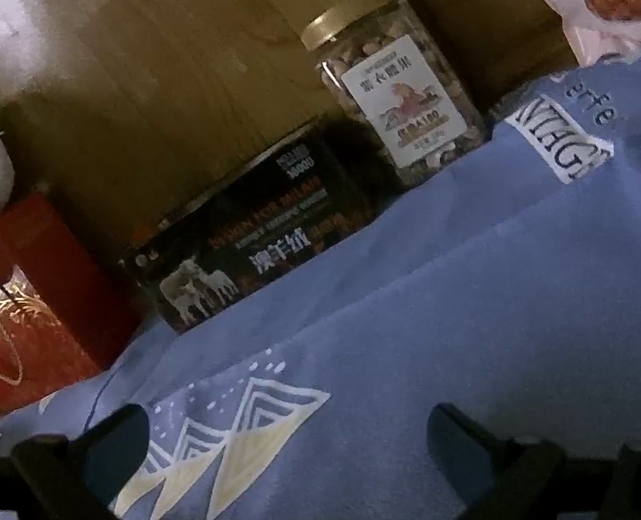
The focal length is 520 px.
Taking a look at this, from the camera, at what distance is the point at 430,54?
360 mm

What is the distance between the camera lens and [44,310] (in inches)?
18.12

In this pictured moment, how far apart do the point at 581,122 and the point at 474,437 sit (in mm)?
245

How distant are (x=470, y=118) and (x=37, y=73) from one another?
0.438 metres

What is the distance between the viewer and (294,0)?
43.4 centimetres

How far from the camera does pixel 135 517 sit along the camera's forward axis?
218 mm

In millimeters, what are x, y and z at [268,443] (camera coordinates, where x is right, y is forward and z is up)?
(-21, 209, -77)

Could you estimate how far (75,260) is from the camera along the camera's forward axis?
0.515 metres

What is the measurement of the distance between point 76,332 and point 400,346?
38.4cm

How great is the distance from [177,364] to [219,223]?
0.110m

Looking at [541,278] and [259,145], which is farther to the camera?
[259,145]

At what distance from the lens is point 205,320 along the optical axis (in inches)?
16.67

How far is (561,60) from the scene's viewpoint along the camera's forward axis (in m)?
0.403

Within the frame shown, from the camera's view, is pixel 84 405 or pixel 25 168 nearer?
pixel 84 405

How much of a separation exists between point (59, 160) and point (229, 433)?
1.398ft

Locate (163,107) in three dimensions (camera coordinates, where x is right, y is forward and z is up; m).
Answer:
(-0.153, 0.488, 0.153)

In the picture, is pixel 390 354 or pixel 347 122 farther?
pixel 347 122

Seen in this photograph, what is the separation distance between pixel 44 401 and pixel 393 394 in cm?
44.2

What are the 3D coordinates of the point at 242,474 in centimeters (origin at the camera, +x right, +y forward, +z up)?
(-3.1, 20.1, -8.8)

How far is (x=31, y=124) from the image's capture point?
0.506 meters

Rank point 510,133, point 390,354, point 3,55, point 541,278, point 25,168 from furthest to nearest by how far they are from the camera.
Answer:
point 25,168 → point 3,55 → point 510,133 → point 390,354 → point 541,278

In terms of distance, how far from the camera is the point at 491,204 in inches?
10.51

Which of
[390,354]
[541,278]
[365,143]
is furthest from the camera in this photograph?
[365,143]
